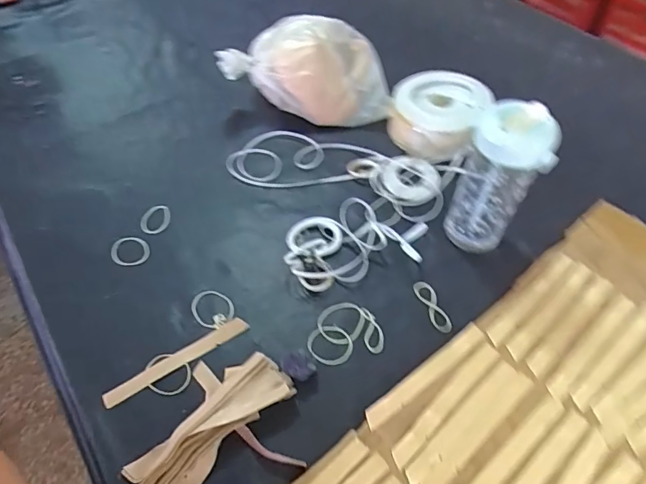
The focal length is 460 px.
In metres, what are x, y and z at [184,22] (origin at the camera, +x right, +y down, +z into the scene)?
(-0.362, -0.573, 1.187)

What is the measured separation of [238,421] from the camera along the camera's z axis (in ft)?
1.682

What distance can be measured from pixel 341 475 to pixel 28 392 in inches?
44.96

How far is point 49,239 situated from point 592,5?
2407mm

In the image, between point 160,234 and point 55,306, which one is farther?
point 160,234

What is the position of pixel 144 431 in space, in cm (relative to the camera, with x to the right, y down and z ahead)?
(-20.8, 22.1, 52.8)

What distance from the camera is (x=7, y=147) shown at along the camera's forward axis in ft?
2.588

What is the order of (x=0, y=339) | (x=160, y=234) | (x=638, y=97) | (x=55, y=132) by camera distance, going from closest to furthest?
(x=160, y=234)
(x=55, y=132)
(x=638, y=97)
(x=0, y=339)

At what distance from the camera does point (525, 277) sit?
0.662m

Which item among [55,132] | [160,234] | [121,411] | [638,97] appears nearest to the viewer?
[121,411]

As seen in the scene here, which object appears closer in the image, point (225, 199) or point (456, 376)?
point (456, 376)

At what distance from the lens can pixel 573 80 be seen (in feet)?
3.275

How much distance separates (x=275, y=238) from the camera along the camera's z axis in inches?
27.16

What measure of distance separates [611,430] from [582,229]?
290mm

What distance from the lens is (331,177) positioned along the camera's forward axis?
78.4 cm

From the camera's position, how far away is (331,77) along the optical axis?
31.66 inches

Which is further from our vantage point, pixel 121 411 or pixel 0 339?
pixel 0 339

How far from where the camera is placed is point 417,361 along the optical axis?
1.916ft

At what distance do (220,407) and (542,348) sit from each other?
1.311 ft

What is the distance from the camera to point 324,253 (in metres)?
0.682

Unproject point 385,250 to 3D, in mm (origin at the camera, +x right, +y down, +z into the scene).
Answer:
(90, 13, 684)

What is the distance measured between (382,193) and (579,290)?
306 mm

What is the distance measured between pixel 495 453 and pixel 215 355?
0.340 metres
